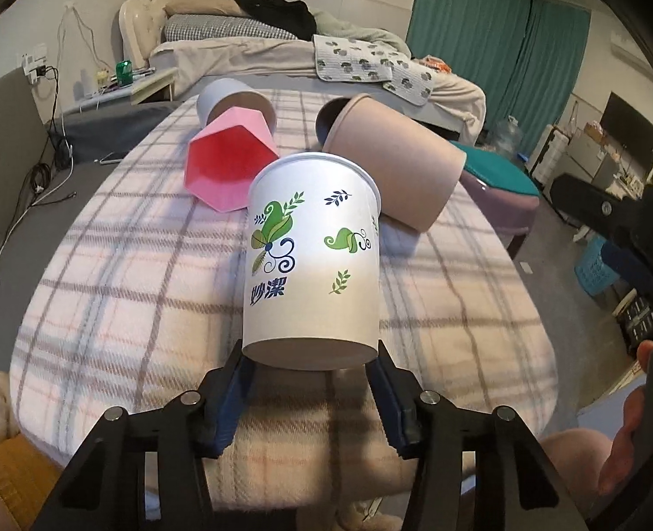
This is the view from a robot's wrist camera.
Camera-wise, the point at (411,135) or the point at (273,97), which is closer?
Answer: point at (411,135)
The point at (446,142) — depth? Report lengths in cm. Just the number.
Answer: 16.6
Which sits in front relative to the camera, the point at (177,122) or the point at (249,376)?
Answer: point at (249,376)
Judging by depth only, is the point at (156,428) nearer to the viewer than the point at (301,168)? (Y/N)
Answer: Y
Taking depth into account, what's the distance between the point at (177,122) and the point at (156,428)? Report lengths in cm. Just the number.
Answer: 38.4
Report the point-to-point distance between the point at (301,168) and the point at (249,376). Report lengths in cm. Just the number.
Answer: 8.8
